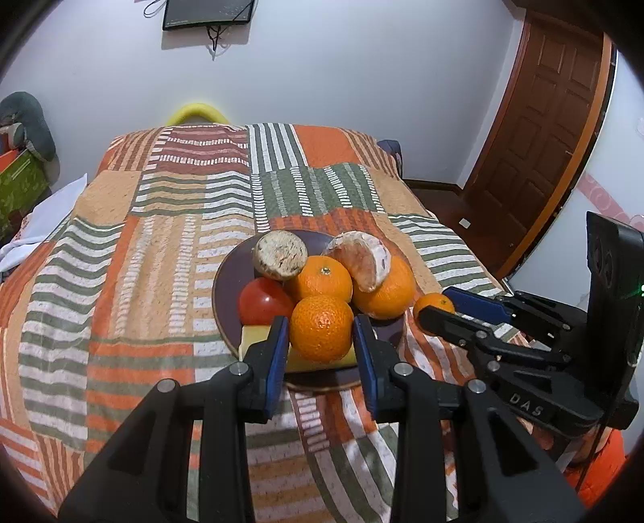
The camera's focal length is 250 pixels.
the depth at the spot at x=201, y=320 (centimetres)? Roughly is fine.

20 cm

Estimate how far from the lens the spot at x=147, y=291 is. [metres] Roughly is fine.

0.21 m

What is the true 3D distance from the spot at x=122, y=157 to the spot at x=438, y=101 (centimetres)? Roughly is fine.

176 cm

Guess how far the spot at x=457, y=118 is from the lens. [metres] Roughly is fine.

1.45 m

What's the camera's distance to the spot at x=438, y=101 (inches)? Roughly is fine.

51 in

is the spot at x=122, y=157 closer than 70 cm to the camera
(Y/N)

Y

